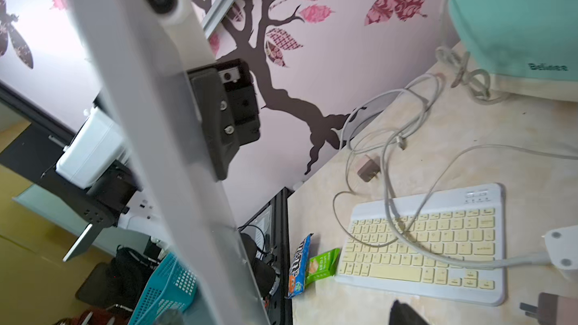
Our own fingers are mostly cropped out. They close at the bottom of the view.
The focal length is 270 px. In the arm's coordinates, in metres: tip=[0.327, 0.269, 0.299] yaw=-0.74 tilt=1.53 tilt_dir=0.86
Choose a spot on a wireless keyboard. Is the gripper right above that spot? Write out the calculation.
Wireless keyboard: pixel (458, 224)
Going straight down, the gripper lands: below the image
Error right in the image ≈ 0.067 m
Error up in the image ≈ 0.229 m
Image right, in the arm's axes = (cos(yaw), sin(yaw)) = (cos(-0.74), sin(-0.74)) = (0.738, -0.674)
Image up, in the arm's axes = (-sin(yaw), cos(yaw)) = (0.674, 0.738)
Move = error right × image right + error up × image up = 0.067 × (0.738, -0.674) + 0.229 × (0.674, 0.738) = (0.204, 0.124) m
Target = tip + move = (0.327, 0.269) + (0.204, 0.124) = (0.531, 0.393) m
Length of the move = √(0.204² + 0.124²) = 0.239 m
Lined up (within 0.02 m)? 0.239 ≥ 0.02, so no
